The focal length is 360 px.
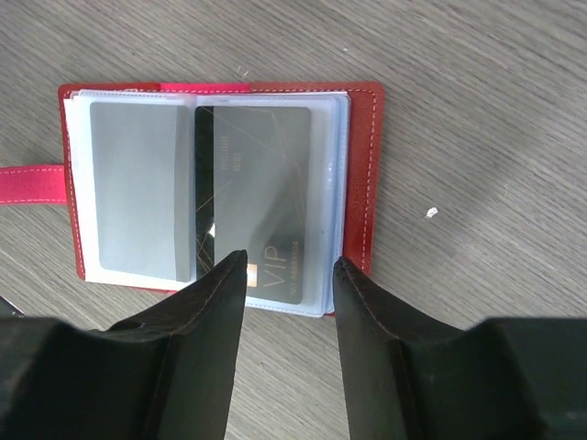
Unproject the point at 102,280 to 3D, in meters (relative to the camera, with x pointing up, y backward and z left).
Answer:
(-0.033, -0.193, 0.104)

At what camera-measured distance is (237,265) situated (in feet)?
0.426

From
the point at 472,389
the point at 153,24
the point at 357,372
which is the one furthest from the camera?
the point at 153,24

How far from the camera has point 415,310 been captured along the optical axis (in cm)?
8.9

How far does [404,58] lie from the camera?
0.474ft

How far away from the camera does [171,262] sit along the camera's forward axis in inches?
7.08

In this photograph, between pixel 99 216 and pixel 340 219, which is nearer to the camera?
pixel 340 219

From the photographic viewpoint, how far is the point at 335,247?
0.159 meters

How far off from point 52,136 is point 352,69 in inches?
6.29

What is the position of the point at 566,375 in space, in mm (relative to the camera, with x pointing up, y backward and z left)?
(-14, -32, -24)

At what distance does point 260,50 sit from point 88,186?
110mm

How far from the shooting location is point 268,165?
157mm

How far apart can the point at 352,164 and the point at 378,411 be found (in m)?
0.103

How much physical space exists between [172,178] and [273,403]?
0.423 feet

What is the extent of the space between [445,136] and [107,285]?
0.622ft

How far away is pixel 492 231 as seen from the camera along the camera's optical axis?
0.149m

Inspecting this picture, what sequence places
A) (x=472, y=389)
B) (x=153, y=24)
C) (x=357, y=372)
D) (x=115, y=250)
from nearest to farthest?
(x=472, y=389)
(x=357, y=372)
(x=153, y=24)
(x=115, y=250)

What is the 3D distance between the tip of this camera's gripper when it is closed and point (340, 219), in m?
0.030

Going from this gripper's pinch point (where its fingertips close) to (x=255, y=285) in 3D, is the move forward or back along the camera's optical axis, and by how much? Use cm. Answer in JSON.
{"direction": "forward", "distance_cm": 1.9}

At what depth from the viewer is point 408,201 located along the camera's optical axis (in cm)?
15.5

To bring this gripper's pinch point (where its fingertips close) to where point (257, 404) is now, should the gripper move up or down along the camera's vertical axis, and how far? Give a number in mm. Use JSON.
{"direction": "down", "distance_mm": 82}

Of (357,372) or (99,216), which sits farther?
(99,216)

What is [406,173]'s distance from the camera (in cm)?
15.3

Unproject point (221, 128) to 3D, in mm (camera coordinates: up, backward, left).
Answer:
(40, -158, 32)

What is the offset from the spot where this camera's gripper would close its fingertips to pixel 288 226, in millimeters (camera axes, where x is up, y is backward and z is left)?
(15, -11, 0)

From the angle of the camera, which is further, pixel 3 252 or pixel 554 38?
pixel 3 252

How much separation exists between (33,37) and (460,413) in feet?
0.776
